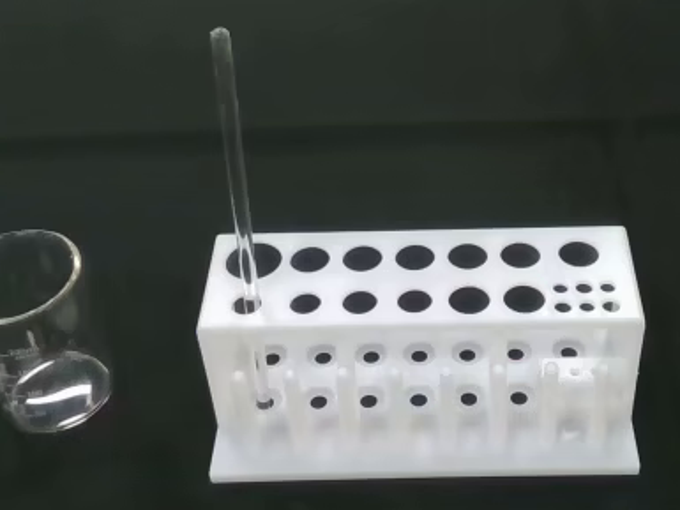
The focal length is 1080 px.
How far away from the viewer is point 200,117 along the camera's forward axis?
0.83 metres

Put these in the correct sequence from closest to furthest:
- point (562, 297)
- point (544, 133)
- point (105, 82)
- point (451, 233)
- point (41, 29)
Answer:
point (562, 297)
point (451, 233)
point (544, 133)
point (105, 82)
point (41, 29)

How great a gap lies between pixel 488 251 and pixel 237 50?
1.277ft

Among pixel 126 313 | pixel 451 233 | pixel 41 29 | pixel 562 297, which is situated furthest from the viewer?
pixel 41 29

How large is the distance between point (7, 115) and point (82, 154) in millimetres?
83

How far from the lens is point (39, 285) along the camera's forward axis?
2.034ft

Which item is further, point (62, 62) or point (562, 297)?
point (62, 62)

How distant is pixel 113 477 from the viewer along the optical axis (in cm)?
60.5

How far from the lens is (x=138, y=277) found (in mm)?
712

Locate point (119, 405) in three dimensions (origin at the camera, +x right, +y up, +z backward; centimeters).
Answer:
(-12.5, -8.5, -64.0)

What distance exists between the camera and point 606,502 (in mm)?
567

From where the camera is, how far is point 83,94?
2.826 feet

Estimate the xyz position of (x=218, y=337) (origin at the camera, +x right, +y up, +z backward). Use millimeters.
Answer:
(-62, -42, -561)

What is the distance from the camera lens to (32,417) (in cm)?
61.9

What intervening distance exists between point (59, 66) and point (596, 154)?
438 millimetres

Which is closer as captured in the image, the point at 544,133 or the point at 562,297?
the point at 562,297

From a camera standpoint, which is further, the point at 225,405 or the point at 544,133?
the point at 544,133

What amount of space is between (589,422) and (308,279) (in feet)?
0.56

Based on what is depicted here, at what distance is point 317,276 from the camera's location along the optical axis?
0.58m

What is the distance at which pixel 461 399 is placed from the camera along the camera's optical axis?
0.62m

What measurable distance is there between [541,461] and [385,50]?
0.41 meters

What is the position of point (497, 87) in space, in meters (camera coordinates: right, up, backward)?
(0.123, 0.132, -0.832)

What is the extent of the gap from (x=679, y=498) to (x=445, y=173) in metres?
0.29
